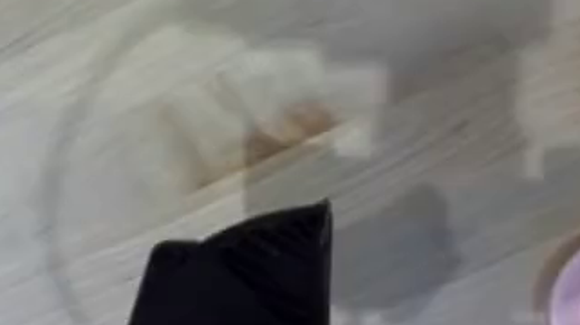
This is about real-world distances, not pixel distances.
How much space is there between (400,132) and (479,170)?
0.139 ft

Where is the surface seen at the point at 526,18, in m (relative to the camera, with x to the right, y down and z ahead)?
(0.110, -0.067, 0.299)

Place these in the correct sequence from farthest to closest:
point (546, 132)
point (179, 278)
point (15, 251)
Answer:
point (15, 251), point (546, 132), point (179, 278)

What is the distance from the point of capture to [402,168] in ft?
1.021

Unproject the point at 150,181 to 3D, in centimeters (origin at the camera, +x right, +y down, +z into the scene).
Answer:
(-6.6, 0.9, 32.0)

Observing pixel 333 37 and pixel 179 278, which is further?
pixel 333 37

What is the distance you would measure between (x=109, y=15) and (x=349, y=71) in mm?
114

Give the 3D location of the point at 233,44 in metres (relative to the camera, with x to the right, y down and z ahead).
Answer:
(-0.026, -0.055, 0.310)

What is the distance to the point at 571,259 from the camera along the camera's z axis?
11.90 inches

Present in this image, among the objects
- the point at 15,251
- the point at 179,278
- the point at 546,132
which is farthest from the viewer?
the point at 15,251

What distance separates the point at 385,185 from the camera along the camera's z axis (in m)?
0.313

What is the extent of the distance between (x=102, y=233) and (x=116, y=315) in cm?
4.1

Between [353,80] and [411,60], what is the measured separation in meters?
0.029

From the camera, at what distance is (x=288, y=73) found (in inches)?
12.18

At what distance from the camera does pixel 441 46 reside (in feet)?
0.995

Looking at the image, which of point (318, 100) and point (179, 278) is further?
point (318, 100)

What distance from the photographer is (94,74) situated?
1.035 ft

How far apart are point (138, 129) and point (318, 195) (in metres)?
0.091

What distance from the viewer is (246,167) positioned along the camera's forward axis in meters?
0.316

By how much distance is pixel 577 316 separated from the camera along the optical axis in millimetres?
309

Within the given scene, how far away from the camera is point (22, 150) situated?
322mm

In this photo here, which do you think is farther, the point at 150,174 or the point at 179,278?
the point at 150,174
